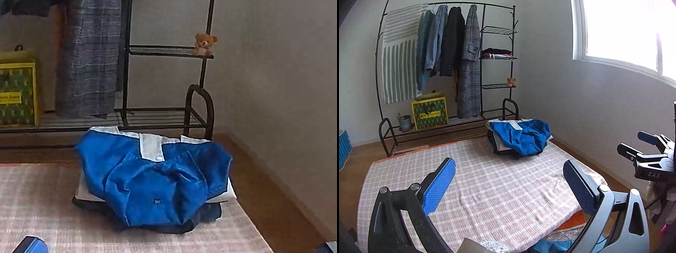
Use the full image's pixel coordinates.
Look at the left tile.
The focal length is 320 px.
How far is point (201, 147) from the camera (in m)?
0.758
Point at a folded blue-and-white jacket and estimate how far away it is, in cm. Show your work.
Position in the image: (155, 180)
Endpoints: (83, 172), (224, 191)
Apparent size = √((224 − 83)² + (191 − 172)²) = 142 px
Actual size ≈ 27.5 cm
Distance from the camera = focal length × actual size ÷ apparent size = 320 × 27.5 ÷ 142 = 62.0 cm
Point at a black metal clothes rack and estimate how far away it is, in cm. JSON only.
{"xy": [127, 52], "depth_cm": 127.2}
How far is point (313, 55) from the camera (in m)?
1.181
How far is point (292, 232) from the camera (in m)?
1.176
